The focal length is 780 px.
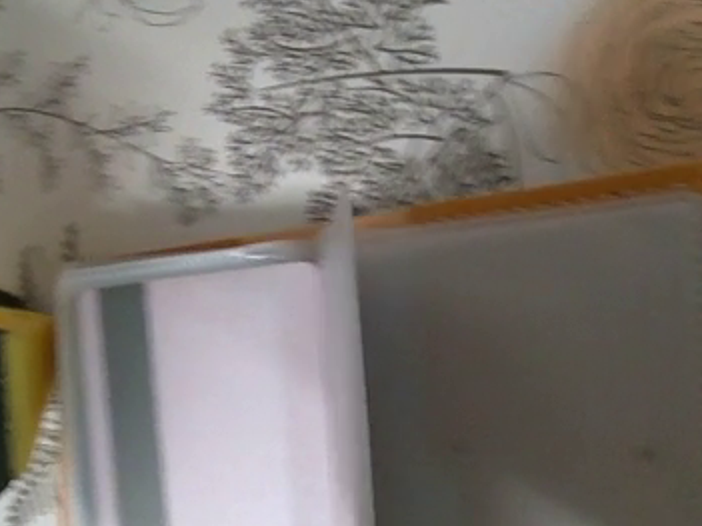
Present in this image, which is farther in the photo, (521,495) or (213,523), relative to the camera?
(213,523)

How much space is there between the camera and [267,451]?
0.136 metres

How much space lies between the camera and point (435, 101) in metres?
0.140

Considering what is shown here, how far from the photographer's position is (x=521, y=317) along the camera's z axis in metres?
0.117

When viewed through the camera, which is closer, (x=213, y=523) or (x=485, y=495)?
(x=485, y=495)

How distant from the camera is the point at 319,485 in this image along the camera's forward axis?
13.0cm

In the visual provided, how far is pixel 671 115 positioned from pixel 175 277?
0.277ft

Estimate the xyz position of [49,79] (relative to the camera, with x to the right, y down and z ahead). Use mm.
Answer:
(-76, -46, 196)

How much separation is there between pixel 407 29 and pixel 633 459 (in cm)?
8.1

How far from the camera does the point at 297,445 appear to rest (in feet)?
0.433

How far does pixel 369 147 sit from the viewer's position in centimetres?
14.7

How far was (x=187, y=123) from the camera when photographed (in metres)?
0.171

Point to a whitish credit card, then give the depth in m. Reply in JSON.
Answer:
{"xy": [229, 445], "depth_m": 0.139}

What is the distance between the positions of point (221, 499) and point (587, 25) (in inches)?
3.96

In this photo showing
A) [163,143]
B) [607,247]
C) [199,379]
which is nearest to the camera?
[607,247]

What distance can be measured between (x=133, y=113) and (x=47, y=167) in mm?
33

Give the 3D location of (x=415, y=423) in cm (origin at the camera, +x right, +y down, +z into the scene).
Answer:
(1.0, 2.6, 12.5)

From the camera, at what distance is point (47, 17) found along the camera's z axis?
0.196 m
